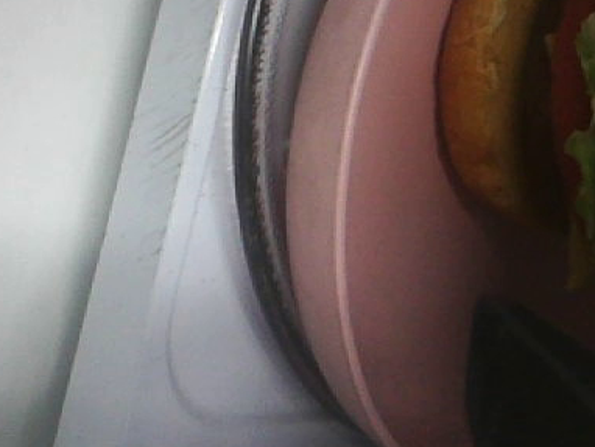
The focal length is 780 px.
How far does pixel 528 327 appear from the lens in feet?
0.37

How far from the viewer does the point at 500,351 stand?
0.377 ft

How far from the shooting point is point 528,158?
0.27m

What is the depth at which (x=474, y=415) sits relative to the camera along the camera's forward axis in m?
0.13

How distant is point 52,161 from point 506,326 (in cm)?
14.5

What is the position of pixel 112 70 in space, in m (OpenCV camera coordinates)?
(-0.054, -0.045, 0.223)

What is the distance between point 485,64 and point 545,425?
17.4 centimetres

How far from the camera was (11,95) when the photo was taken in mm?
203

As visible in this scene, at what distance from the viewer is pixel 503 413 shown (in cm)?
11.5

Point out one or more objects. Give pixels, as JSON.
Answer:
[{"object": "glass turntable", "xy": [260, 161]}, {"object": "pink plate", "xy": [397, 268]}]

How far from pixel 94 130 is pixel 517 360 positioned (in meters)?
0.15

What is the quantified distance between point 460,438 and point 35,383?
0.14 meters

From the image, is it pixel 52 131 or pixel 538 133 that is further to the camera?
pixel 538 133

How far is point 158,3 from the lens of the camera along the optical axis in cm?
22.9

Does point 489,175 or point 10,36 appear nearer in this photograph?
point 10,36

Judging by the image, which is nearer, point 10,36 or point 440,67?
point 10,36

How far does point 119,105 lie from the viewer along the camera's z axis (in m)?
0.23

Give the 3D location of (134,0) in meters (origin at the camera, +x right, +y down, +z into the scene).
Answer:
(-0.048, -0.066, 0.223)
